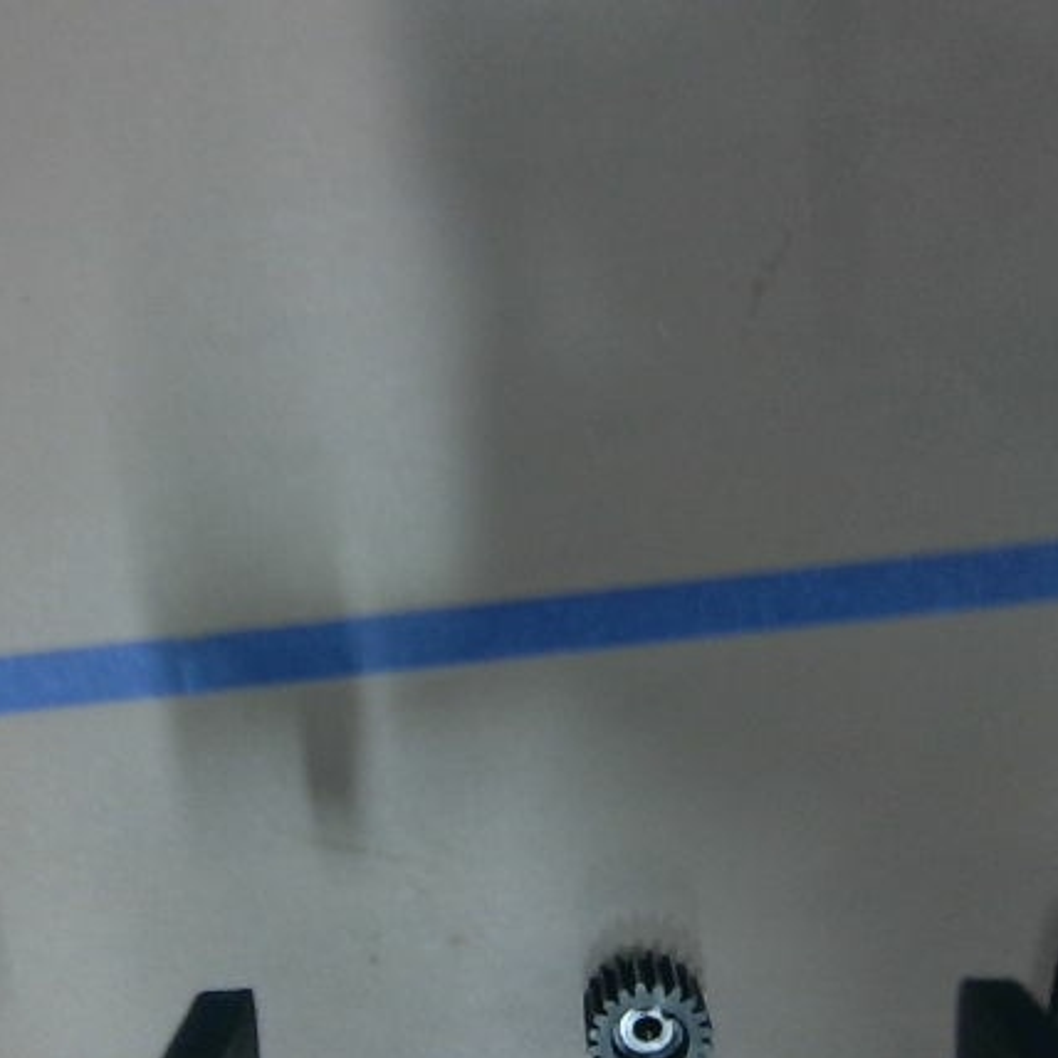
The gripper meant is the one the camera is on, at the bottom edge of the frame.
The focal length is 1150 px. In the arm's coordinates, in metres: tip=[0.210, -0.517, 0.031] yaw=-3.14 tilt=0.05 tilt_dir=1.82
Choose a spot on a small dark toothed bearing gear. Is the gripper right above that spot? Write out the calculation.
Small dark toothed bearing gear: at (648, 1027)
Where the gripper would land: (581, 891)
Gap right in the picture ≈ 0.011 m
Gap up in the picture ≈ -0.023 m
Picture right, in the arm's axes = (cos(yaw), sin(yaw)) = (cos(-3.14), sin(-3.14)) = (-1.000, -0.002)
Picture up, in the arm's axes = (-sin(yaw), cos(yaw)) = (0.002, -1.000)
Move = gap right × picture right + gap up × picture up = 0.011 × (-1.000, -0.002) + (-0.023) × (0.002, -1.000) = (-0.011, 0.023) m
Goal = tip + move = (0.210, -0.517) + (-0.011, 0.023) = (0.199, -0.494) m
Distance to move = √((-0.011)² + 0.023²) = 0.025 m
Lined up (within 0.02 m)? 0.025 ≥ 0.02, so no
